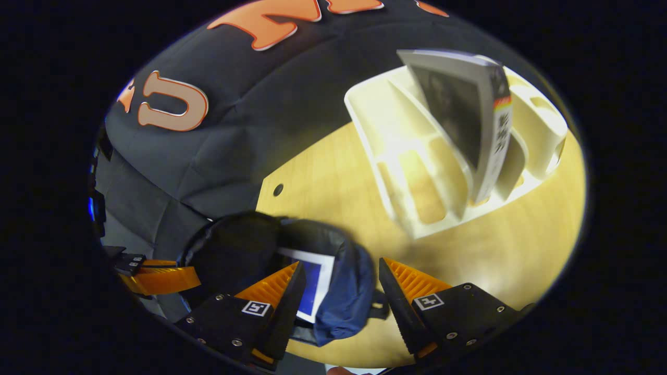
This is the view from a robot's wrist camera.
Measure the point at [404, 111] to the point at [289, 278], straight line. [cm] Number only.
Answer: 32.9
Measure the point at [414, 150] to the point at [307, 65], straight line. [cm] Number only.
Answer: 34.0
Measure the point at [344, 126] to the point at [317, 206], straight line. [cm] Number only.
Answer: 34.1
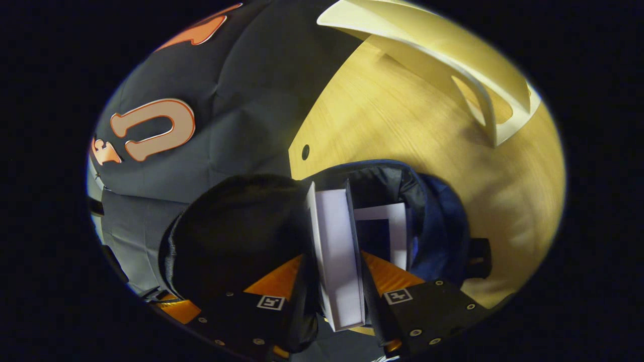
Measure the point at [341, 275] to the point at [300, 143], straight line. [cm] Number only.
Answer: 51.7
Measure the point at [389, 132] to the point at [419, 122], straight line. [cm] Number only.
Answer: 5.8
Measure the point at [304, 269] to the point at [306, 123], straight line. [cm] Number only.
Answer: 52.7
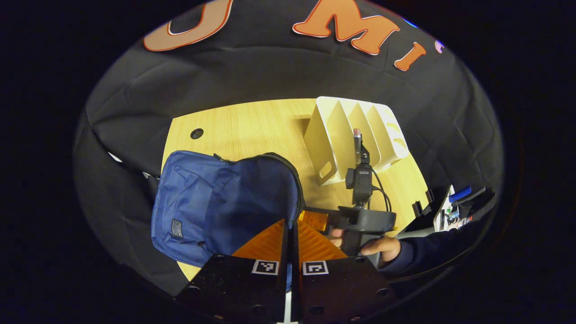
Measure the point at [195, 150] to the point at [211, 84], straight line. [cm] Number only.
Answer: 28.8
Measure the point at [175, 153] to the point at [362, 75], straight line. [cm] Number only.
Answer: 76.3
Measure the point at [266, 129] to the point at [326, 120], straight line. [cm] Number only.
Answer: 23.2
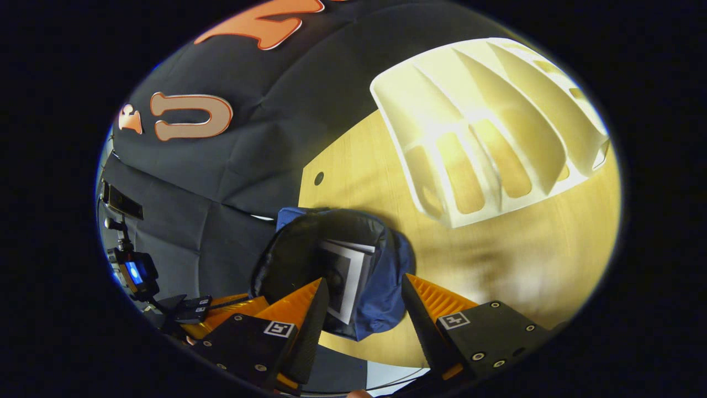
Measure the point at [320, 205] to the point at [433, 286], straight line. [cm] Number only.
Answer: 47.3
Measure the point at [367, 210] to the point at [278, 178], straight line. [cm] Number only.
Answer: 50.8
Measure the point at [406, 270] to the point at [442, 293], straight line. [cm] Number only.
Answer: 16.2
